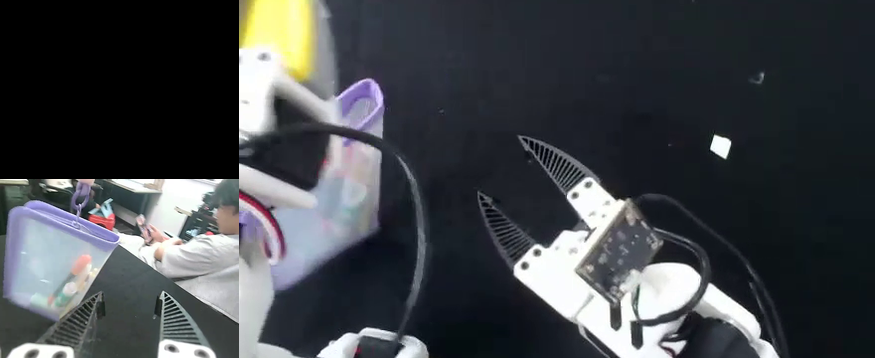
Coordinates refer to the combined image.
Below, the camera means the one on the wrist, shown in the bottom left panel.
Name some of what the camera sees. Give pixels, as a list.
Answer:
- stationery [69, 281]
- pouch [44, 253]

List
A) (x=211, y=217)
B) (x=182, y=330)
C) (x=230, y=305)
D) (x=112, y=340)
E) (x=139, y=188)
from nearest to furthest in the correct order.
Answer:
1. (x=182, y=330)
2. (x=112, y=340)
3. (x=230, y=305)
4. (x=211, y=217)
5. (x=139, y=188)

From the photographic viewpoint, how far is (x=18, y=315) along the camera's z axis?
354 mm

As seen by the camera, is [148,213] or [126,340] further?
[148,213]

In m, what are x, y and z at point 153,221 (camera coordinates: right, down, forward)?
(0.553, -0.777, 2.777)

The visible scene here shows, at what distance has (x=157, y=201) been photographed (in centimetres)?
261.8

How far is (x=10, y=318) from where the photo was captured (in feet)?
1.127

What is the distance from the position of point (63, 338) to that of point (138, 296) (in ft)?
1.264

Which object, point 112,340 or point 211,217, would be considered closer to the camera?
point 112,340

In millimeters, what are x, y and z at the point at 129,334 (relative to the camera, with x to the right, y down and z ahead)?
(22, 141, 366)

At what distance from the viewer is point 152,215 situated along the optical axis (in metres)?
2.760

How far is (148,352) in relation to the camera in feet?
1.126

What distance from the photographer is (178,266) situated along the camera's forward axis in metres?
0.665

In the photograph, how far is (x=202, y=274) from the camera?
62.7 cm

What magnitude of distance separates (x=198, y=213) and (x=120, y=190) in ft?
6.379

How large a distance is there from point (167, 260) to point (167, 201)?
2.102m

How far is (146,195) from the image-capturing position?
2.573 m

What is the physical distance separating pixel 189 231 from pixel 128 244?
591mm
